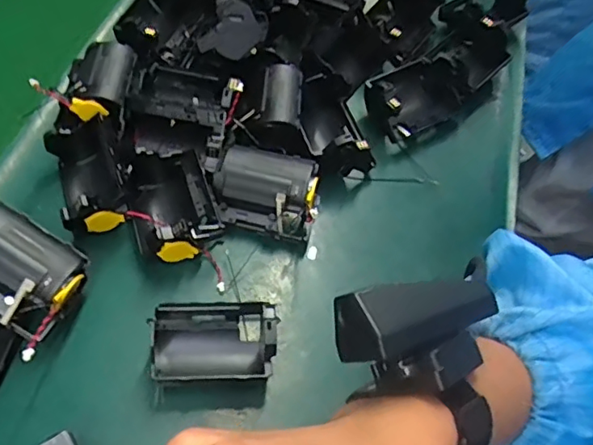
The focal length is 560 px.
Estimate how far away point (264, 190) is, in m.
0.360
